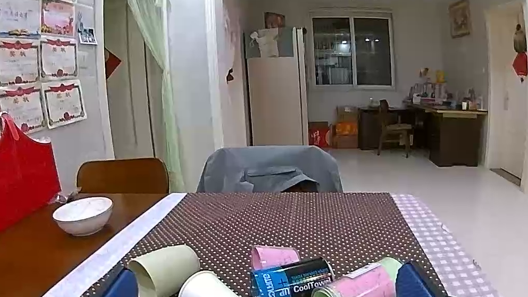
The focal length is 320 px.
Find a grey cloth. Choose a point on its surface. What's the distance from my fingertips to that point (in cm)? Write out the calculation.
Where the fingertips would meet: at (269, 265), depth ≈ 12.9 cm
Grey cloth: at (252, 168), depth ≈ 116.2 cm
Ahead = object depth − fingertip depth = 116.2 − 12.9 = 103.3 cm
Right of the fingertips ≈ -5.3 cm
Down from the fingertips ≈ -6.9 cm
Total distance = √(ahead² + right² + down²) = √(103.3² + (-5.3)² + (-6.9)²) = 103.7 cm
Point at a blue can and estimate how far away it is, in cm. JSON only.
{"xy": [281, 287], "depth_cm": 40.8}
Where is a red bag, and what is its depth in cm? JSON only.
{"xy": [16, 182], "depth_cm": 77.5}
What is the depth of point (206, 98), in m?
2.472
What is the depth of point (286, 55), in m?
3.776
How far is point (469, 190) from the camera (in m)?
2.748
